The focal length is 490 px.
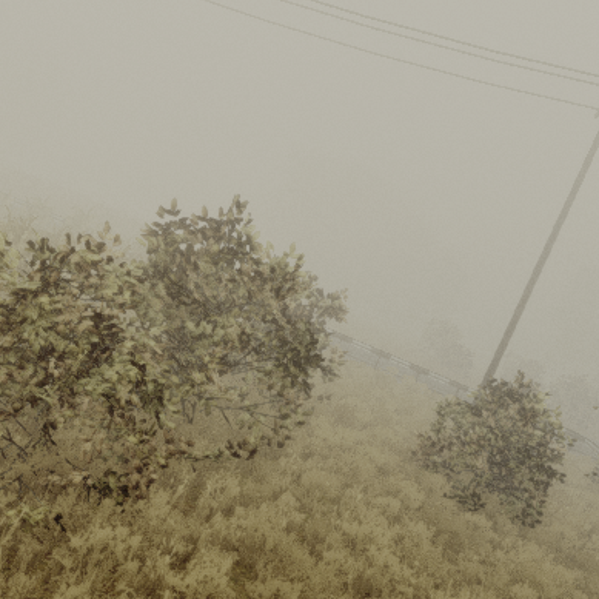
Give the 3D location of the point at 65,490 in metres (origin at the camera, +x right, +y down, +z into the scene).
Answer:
(-2.40, 1.99, 5.30)

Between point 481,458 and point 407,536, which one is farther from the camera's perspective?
point 481,458

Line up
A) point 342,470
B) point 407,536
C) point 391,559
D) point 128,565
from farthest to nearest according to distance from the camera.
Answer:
point 342,470 > point 407,536 > point 391,559 > point 128,565

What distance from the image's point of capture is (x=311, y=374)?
10283mm

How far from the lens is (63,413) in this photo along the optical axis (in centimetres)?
522

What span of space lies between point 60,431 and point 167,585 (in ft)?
7.57

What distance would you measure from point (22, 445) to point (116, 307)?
6.21ft

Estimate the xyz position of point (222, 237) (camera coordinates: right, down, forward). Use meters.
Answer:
(-1.09, -0.89, 7.39)

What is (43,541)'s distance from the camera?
4.83 m

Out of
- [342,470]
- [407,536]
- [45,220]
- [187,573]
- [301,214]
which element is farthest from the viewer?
[301,214]

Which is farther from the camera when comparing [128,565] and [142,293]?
[142,293]

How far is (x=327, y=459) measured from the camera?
9583mm

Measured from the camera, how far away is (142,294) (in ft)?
22.8

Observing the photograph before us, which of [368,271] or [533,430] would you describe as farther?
[368,271]

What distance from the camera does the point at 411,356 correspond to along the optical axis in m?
33.3

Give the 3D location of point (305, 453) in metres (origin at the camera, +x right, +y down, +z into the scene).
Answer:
(0.17, 3.00, 9.51)

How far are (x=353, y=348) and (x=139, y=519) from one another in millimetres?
20924

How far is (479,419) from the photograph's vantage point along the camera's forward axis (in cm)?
940

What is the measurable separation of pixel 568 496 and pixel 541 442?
198 inches

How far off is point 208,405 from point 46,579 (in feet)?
9.88
